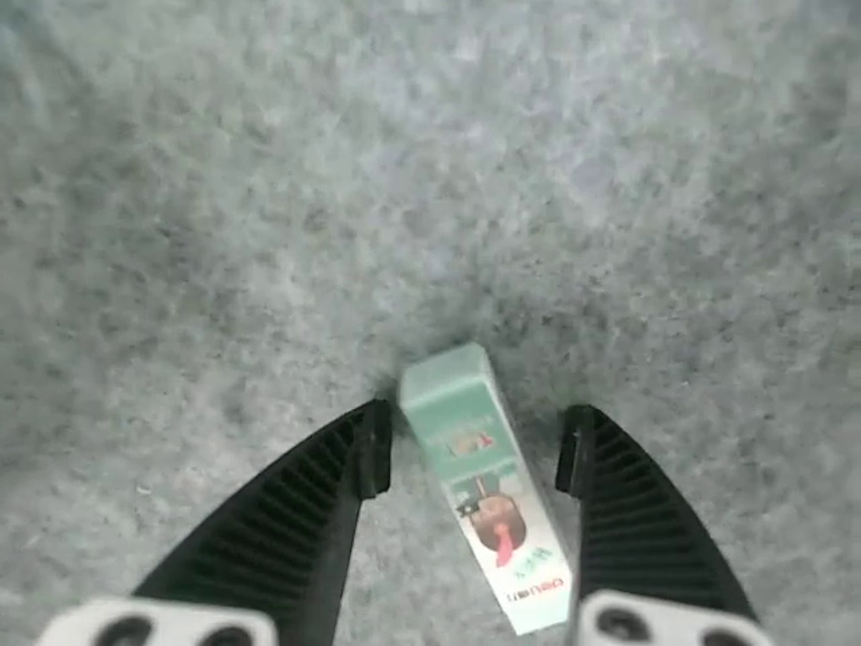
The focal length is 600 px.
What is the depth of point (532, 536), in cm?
11.1
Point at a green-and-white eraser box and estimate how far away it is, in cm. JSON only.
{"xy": [450, 396], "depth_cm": 9.9}
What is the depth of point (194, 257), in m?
0.109
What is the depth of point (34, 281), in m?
0.110
